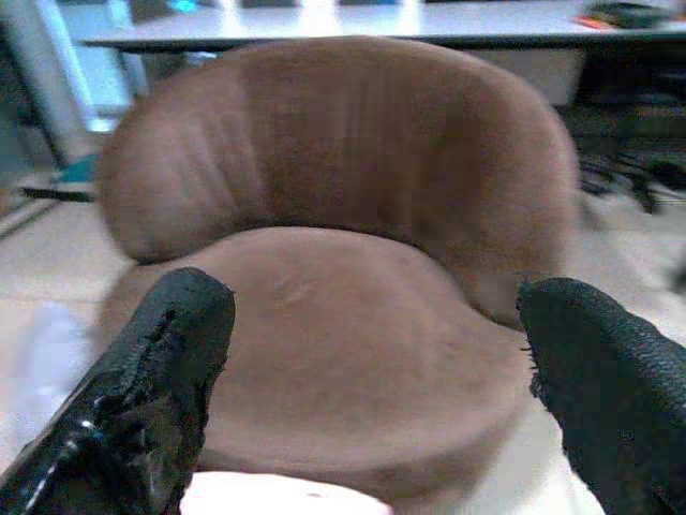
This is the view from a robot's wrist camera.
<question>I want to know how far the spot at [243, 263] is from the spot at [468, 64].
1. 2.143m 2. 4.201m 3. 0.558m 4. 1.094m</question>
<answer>3. 0.558m</answer>
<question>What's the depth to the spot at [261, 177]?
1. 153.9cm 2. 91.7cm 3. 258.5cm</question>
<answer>2. 91.7cm</answer>
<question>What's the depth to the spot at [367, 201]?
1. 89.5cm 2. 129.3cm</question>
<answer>1. 89.5cm</answer>
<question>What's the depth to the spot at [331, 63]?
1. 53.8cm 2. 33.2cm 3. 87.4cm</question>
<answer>3. 87.4cm</answer>
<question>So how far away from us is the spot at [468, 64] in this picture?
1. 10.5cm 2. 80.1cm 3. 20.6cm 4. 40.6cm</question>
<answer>2. 80.1cm</answer>
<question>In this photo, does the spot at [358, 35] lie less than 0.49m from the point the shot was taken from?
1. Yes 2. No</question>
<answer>2. No</answer>
